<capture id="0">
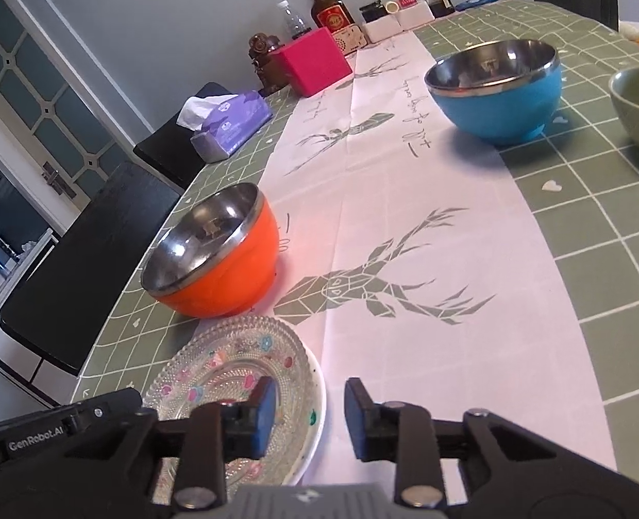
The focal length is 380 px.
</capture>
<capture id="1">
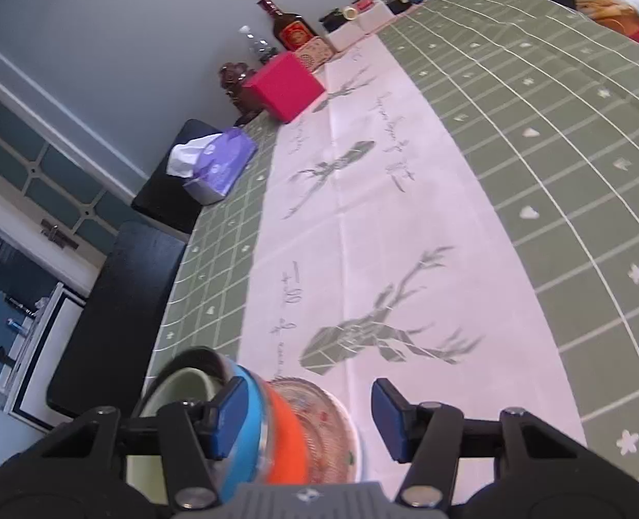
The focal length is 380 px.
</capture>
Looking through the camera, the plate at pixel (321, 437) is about 10 inches away.
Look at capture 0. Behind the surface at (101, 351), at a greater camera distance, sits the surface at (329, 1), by 19 inches.
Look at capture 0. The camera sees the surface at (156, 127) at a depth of 51 inches.
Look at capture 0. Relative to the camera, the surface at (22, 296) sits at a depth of 16 inches.
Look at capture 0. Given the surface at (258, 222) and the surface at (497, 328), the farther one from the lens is the surface at (258, 222).
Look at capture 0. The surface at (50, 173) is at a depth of 64 inches.
